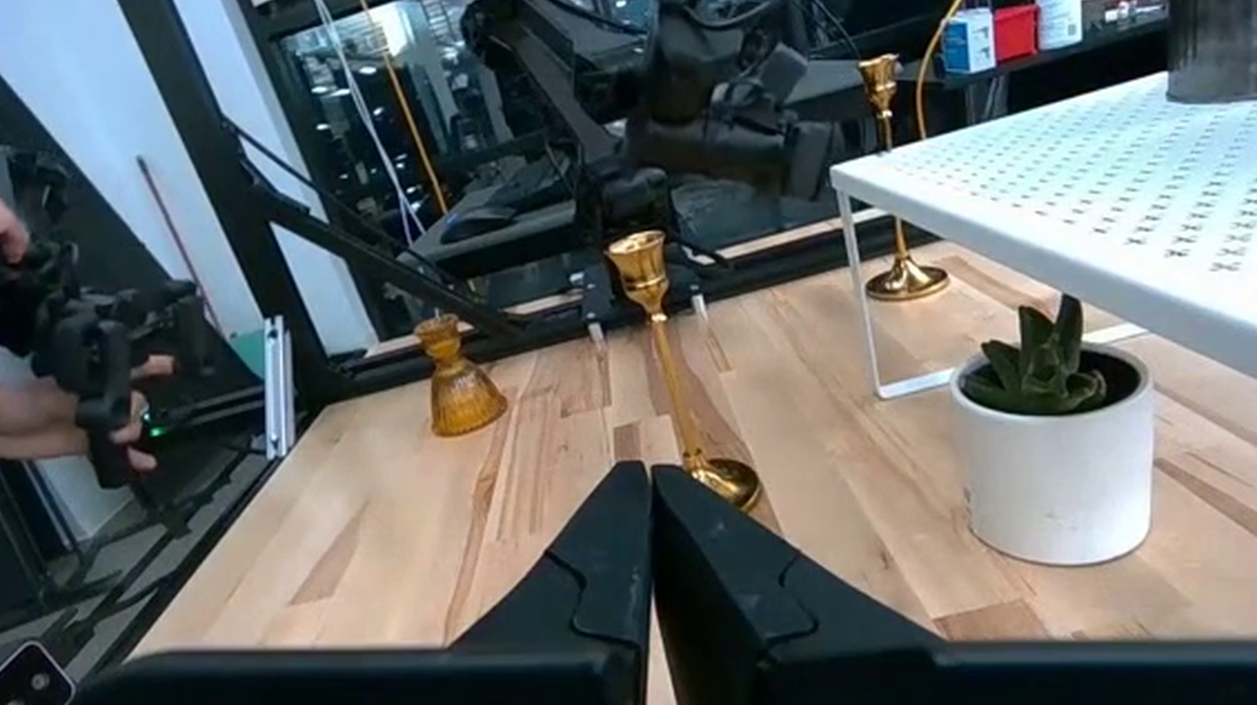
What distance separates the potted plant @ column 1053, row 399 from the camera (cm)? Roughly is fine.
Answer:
~29 cm
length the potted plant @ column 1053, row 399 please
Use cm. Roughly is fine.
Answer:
~10 cm
